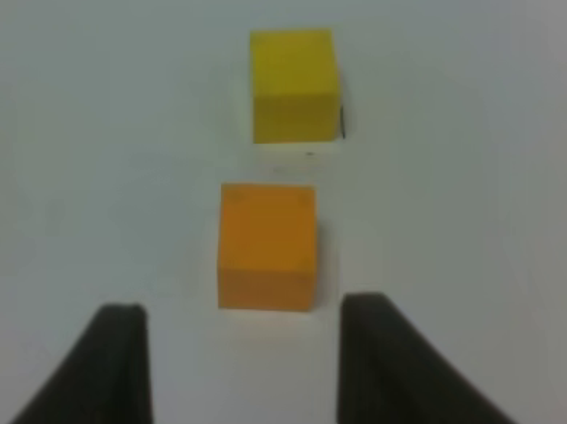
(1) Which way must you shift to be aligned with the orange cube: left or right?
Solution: right
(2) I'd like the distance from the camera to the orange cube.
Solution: 360 mm
